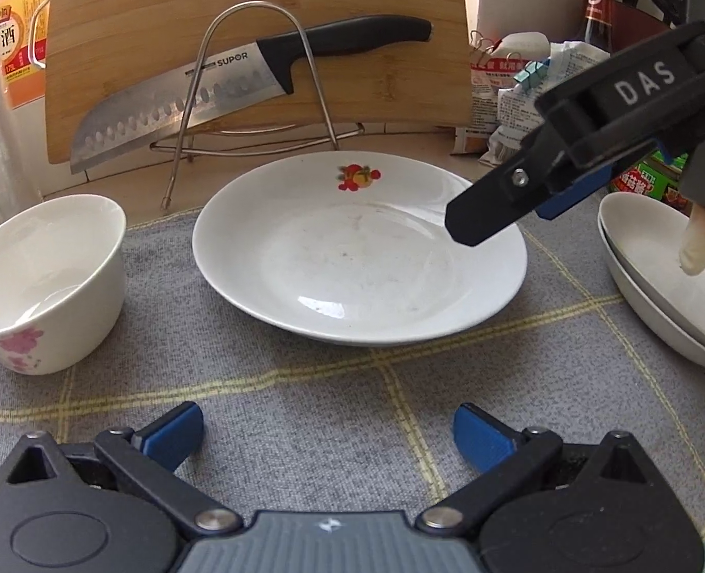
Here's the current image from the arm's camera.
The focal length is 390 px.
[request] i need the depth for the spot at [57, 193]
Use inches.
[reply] 12.0 inches.
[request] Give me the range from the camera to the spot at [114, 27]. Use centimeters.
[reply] 20.6 centimeters.
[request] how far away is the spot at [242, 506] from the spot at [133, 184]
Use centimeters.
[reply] 30.5 centimeters.
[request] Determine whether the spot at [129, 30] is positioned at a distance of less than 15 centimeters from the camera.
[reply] No.
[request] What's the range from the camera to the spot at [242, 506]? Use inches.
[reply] 4.7 inches.
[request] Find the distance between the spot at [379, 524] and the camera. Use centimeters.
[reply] 5.8 centimeters.
